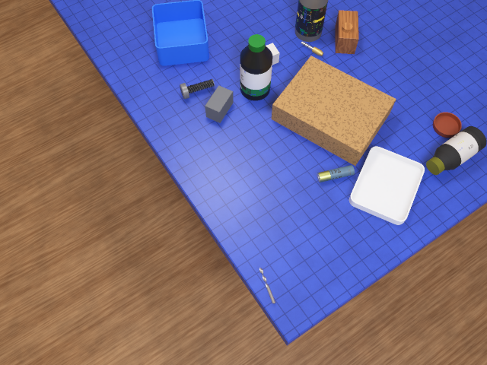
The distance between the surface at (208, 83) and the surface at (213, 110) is 7.6 cm.
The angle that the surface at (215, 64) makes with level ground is 0°.
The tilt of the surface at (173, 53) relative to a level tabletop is 90°.
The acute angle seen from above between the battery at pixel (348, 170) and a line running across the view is 14°.
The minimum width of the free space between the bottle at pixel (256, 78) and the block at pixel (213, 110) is 2.6 cm.
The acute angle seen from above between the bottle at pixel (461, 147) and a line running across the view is 35°.
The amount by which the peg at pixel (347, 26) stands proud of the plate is 0.9 cm.
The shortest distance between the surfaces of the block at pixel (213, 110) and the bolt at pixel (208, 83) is 1.9 cm.
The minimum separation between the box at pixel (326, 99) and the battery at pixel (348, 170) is 0.9 cm.
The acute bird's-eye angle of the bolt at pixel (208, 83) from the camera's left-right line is 21°.
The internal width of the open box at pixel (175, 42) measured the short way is 9.9 cm.
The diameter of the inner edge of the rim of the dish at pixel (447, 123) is 4.8 cm.
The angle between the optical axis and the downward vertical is 27°.
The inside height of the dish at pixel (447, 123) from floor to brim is 0.9 cm.
